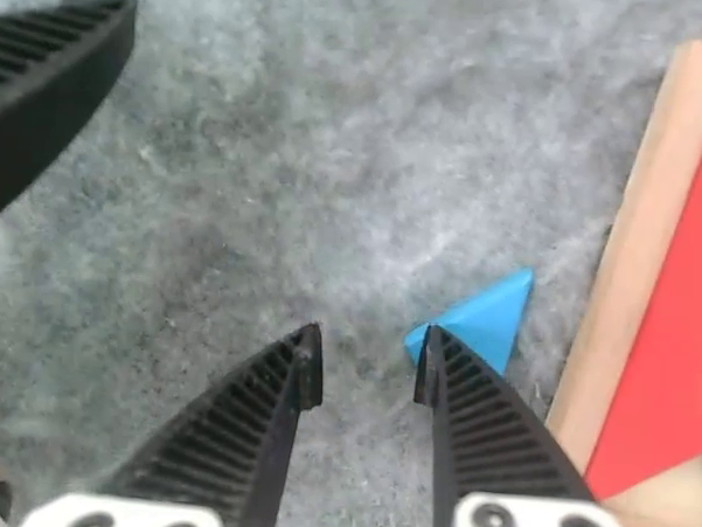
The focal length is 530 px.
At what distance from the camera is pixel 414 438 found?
144mm

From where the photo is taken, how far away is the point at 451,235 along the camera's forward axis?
0.443 ft

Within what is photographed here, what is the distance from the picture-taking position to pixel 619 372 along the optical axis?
0.13m

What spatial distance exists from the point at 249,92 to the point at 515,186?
0.07 metres

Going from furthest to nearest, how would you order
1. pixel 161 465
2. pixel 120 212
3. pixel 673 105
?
pixel 120 212 → pixel 673 105 → pixel 161 465

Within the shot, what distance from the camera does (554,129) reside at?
12.9 centimetres

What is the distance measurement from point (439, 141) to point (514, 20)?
3.3 cm

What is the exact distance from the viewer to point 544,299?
136 millimetres

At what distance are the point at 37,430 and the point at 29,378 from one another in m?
0.01

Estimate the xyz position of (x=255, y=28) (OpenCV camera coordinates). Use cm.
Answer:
(-2.4, -6.0, 13.4)

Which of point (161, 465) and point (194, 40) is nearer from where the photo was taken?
point (161, 465)

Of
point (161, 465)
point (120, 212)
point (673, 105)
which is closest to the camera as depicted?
point (161, 465)

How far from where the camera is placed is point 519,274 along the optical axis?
135mm

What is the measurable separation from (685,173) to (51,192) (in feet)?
0.53

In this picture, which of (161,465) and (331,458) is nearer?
(161,465)

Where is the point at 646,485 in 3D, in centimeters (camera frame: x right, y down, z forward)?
(7.7, 5.8, 13.9)

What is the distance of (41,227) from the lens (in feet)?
0.47

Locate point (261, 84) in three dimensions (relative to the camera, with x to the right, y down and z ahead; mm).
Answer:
(-23, -46, 135)

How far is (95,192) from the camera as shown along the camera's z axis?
0.14m

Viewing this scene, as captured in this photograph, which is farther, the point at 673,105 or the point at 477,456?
the point at 673,105

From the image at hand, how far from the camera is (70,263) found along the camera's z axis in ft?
0.48

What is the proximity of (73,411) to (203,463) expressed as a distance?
85 mm

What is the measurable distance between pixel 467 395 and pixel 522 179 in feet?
0.19
